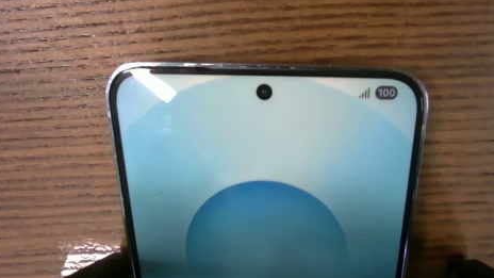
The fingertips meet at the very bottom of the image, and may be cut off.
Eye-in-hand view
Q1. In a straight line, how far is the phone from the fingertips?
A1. 2.5cm

